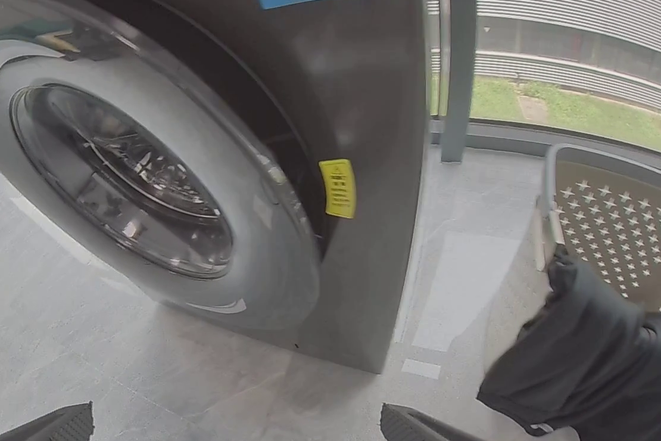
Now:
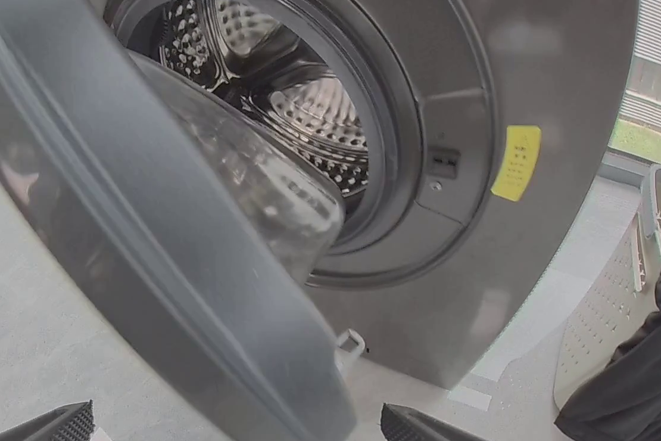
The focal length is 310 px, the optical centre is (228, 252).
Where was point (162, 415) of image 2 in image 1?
[124, 425]
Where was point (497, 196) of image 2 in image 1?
[334, 216]
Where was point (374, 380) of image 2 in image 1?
[310, 373]
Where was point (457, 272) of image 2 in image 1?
[331, 277]
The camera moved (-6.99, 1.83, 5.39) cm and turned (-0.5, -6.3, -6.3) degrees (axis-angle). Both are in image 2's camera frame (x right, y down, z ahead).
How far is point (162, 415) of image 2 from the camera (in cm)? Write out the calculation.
Same point in image 1: (124, 425)
Lens distortion: too large to triangulate
Depth ≈ 63.0 cm
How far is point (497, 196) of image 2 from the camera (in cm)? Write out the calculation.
Same point in image 1: (334, 216)
Lens distortion: too large to triangulate
Depth ≈ 16.4 cm
